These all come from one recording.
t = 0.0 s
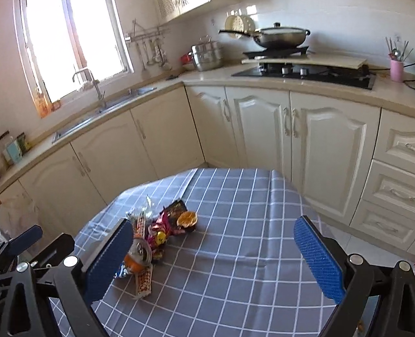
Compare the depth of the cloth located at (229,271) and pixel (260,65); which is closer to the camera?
the cloth located at (229,271)
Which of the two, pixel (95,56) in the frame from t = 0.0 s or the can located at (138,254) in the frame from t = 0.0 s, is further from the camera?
pixel (95,56) in the frame from t = 0.0 s
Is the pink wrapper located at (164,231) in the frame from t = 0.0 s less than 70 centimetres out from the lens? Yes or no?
yes
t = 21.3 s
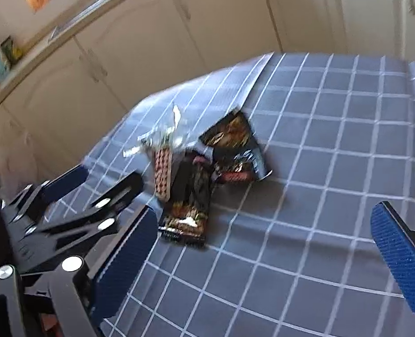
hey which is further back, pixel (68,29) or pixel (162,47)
pixel (162,47)
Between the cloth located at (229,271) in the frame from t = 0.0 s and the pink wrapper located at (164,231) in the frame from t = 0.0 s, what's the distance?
around 12.1 centimetres
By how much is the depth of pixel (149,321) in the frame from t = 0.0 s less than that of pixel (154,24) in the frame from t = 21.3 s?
79.6 centimetres
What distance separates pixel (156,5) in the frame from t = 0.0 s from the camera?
around 139.2 centimetres
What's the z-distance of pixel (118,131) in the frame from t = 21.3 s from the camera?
around 39.8 centimetres
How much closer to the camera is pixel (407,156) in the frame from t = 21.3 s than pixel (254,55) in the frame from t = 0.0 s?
76.8 centimetres
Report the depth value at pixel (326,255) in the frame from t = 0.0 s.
around 7.2 centimetres
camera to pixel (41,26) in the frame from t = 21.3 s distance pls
around 123.7 centimetres
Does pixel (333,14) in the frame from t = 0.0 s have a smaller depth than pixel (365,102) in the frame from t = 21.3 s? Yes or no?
no
